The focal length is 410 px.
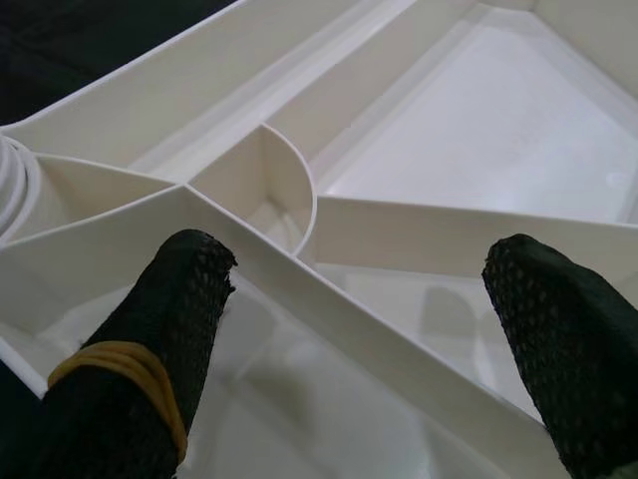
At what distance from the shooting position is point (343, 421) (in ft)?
0.376

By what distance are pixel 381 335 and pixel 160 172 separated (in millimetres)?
112

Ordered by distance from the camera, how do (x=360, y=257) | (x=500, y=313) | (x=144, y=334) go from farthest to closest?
(x=360, y=257) > (x=500, y=313) > (x=144, y=334)

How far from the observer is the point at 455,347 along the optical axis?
0.137 meters

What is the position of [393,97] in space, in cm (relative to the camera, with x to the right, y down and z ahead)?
(3.9, -7.2, 21.2)

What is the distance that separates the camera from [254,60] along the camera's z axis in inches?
7.44

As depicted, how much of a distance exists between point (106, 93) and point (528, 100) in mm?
205

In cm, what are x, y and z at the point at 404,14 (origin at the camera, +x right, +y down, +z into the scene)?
(4.2, -10.9, 19.8)

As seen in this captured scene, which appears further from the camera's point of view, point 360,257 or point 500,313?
point 360,257

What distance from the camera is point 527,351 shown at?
82 millimetres

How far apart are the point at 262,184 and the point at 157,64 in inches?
2.31

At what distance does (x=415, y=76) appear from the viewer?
0.223 m

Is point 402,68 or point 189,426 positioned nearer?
point 189,426

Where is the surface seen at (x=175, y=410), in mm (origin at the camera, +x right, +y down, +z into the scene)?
(-23, 28, 64)

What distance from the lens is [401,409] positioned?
116 mm

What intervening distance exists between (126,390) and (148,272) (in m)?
0.026

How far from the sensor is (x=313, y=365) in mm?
122

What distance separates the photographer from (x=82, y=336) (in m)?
0.115

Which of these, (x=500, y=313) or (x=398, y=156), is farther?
(x=398, y=156)

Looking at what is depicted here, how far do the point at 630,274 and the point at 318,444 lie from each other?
0.380 feet

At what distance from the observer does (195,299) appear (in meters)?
0.076

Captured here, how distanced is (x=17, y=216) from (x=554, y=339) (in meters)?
0.139

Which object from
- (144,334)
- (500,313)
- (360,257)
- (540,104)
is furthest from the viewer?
(540,104)
